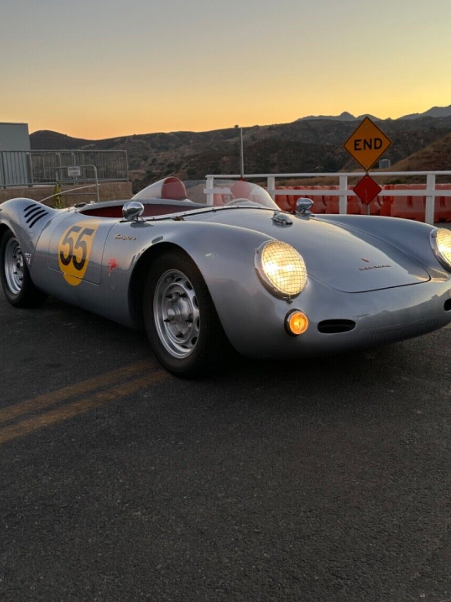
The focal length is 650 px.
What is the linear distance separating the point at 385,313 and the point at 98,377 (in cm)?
163

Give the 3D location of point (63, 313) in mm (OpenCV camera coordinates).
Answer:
(-1323, 97, 5363)

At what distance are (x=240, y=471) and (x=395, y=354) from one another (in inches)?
70.1

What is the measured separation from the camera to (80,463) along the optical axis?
2.67 m

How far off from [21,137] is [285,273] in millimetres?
19896

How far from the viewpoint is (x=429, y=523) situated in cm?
216

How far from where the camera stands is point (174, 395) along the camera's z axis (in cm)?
335

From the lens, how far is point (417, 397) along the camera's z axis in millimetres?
3273

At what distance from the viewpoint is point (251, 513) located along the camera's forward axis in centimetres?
226

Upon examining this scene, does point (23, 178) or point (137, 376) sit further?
point (23, 178)

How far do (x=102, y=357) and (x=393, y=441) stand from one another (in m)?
2.00

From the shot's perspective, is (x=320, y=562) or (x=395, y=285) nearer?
(x=320, y=562)

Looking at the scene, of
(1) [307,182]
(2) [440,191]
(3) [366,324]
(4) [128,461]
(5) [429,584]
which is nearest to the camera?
(5) [429,584]

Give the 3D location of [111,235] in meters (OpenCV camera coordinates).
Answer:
(-0.71, -0.41, 4.06)

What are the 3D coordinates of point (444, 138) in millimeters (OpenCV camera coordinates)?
(22309, -16504, 64539)

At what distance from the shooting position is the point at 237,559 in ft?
6.59

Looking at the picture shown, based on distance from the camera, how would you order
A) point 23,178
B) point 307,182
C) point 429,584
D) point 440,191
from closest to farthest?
1. point 429,584
2. point 440,191
3. point 23,178
4. point 307,182

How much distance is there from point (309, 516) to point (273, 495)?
0.18 m

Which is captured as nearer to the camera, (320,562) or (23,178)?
(320,562)

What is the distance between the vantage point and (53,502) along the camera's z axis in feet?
7.80

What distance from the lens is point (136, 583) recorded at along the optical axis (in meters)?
1.92

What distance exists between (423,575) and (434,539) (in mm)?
197

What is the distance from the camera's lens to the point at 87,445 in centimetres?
283
